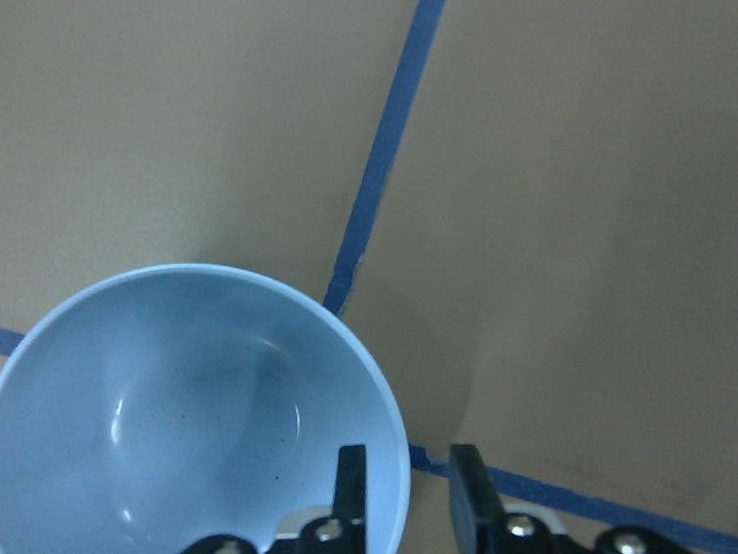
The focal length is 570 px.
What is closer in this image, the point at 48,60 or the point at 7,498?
the point at 7,498

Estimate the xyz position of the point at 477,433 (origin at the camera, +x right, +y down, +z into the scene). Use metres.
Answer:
(0.047, 0.069, 0.251)

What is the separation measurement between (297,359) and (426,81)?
12.9 cm

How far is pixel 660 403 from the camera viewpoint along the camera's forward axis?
0.824ft

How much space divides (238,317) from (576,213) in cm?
14.9

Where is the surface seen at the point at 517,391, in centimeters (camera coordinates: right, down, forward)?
(6.5, 5.0, 25.0)

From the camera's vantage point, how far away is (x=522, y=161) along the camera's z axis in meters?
0.245

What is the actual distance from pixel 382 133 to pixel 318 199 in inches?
1.54

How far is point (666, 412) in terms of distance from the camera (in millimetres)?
252

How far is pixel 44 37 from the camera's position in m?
0.236

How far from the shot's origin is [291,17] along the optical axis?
23.9 centimetres

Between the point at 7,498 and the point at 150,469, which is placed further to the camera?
the point at 150,469

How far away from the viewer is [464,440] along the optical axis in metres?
0.251

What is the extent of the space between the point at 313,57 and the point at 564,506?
22.3cm

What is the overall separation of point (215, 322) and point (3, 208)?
105mm

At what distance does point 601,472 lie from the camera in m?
0.253

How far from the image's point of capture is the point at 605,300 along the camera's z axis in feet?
0.814

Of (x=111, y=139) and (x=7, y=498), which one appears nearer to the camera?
(x=7, y=498)

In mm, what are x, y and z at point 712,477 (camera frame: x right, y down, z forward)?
(153, 89, 254)

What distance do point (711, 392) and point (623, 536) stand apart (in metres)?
0.179

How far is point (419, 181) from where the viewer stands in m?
0.244
